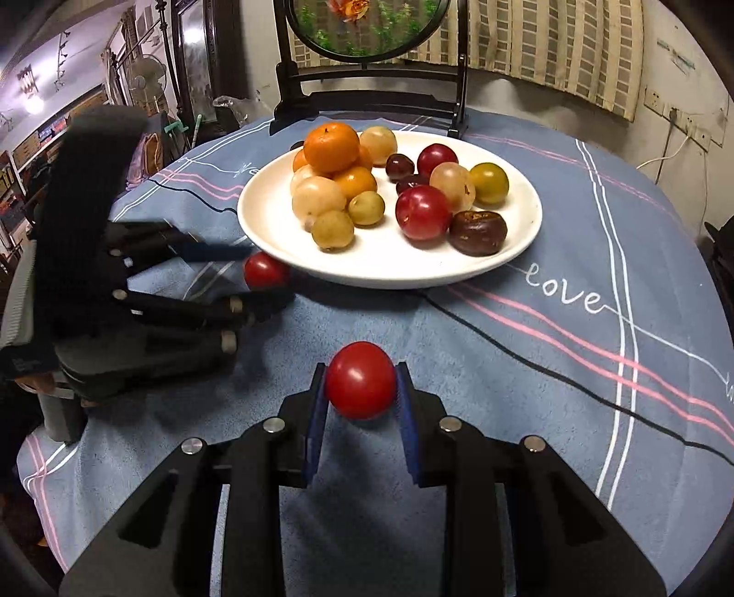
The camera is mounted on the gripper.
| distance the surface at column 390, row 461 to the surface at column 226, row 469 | 8 cm. |
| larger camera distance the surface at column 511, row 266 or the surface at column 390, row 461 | The surface at column 511, row 266. |
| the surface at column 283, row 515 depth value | 10 cm. |
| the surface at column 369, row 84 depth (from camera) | 94 cm. |
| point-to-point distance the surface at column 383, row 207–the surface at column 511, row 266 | 10 cm. |
